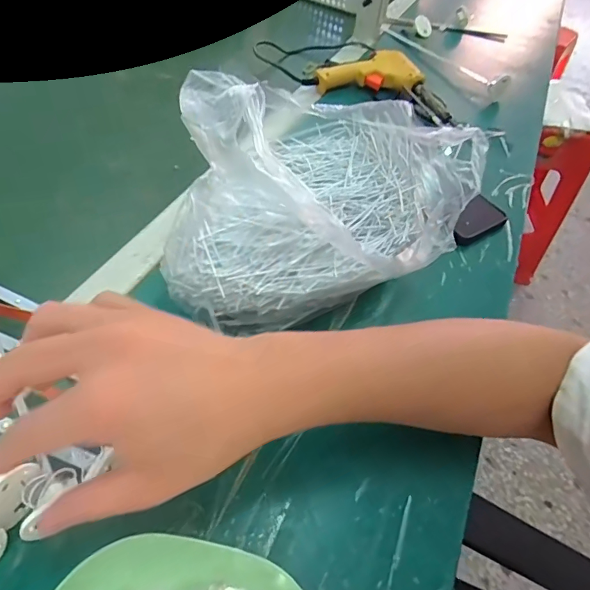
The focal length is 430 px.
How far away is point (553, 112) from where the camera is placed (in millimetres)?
1181

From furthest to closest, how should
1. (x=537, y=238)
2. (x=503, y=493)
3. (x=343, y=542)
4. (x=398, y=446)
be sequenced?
(x=537, y=238), (x=503, y=493), (x=398, y=446), (x=343, y=542)

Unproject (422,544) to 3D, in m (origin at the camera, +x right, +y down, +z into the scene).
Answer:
(0.080, 0.156, 0.270)

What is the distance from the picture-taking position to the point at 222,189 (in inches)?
12.47

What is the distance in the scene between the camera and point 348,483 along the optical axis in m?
0.28

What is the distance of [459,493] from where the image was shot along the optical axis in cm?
28.8

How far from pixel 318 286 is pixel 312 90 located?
425mm

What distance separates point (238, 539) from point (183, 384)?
0.12 meters

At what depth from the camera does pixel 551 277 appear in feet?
4.94

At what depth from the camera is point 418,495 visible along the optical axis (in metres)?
0.29

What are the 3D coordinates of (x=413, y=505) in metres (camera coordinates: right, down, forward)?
(0.078, 0.138, 0.283)

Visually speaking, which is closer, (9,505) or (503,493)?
(9,505)

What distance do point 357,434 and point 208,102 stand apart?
26.2 cm

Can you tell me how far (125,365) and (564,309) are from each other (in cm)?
158.1

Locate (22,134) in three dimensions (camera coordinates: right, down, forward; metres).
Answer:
(-0.320, -0.189, 0.507)

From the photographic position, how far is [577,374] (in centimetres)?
25.9

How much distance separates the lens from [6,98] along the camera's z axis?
0.55m

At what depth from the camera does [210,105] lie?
315mm

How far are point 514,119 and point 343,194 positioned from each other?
0.45m

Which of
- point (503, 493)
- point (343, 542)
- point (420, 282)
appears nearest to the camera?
point (343, 542)

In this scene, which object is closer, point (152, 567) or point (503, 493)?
point (152, 567)

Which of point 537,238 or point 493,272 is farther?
point 537,238

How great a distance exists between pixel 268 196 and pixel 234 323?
0.10 meters
